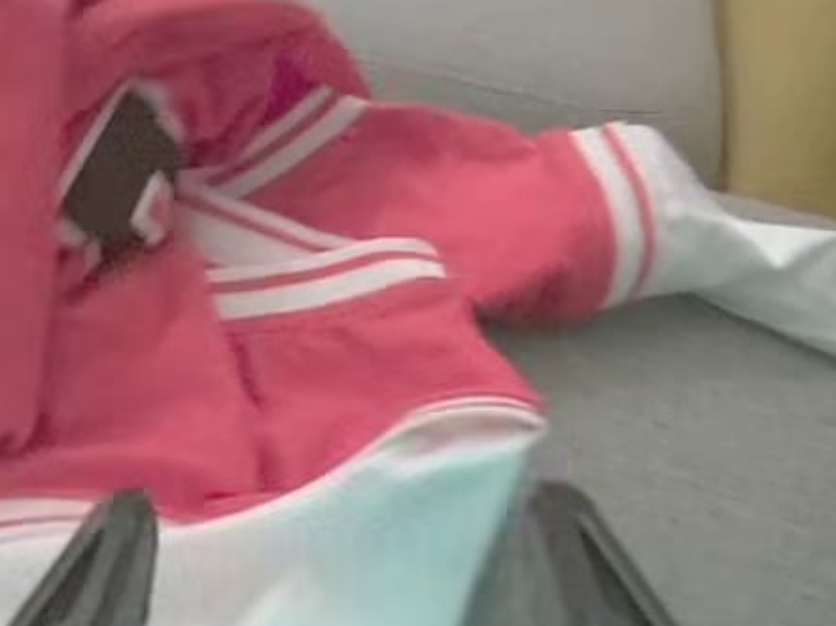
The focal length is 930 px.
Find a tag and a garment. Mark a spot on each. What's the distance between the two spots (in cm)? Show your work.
Tag: at (127, 156), depth ~ 22.3 cm
Garment: at (244, 369), depth ~ 22.1 cm
Gap across the image ~ 5.9 cm
Depth gap = 22.3 - 22.1 = 0.2 cm
Straight-line distance = sqrt(gap across the image**2 + depth gap**2) = sqrt(5.9**2 + 0.2**2) = 5.9 cm
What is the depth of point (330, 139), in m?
0.282
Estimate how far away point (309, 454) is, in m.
0.202
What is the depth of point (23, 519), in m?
0.185
